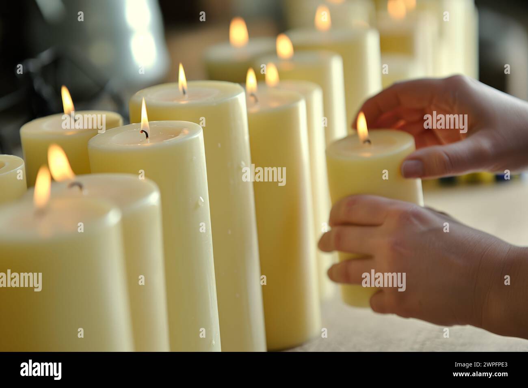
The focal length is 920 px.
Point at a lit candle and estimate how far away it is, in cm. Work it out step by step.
Pixel: (223, 197)
Endpoints: (195, 80), (256, 349)
Span in pixels = √((256 − 195)² + (349 − 80)²) = 276 px
Real span ≈ 17.7 cm
Depth = focal length × real span ÷ span in pixels = 920 × 17.7 ÷ 276 = 59.0 cm
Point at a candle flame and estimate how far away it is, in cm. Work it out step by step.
Pixel: (42, 188)
Endpoints: (40, 210), (45, 166)
Span in pixels = √((45 − 40)² + (210 − 166)²) = 44 px
Real span ≈ 2.2 cm
Depth = focal length × real span ÷ span in pixels = 920 × 2.2 ÷ 44 = 46.0 cm
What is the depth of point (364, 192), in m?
0.639
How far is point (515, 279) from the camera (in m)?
0.586
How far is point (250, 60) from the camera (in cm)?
73.2
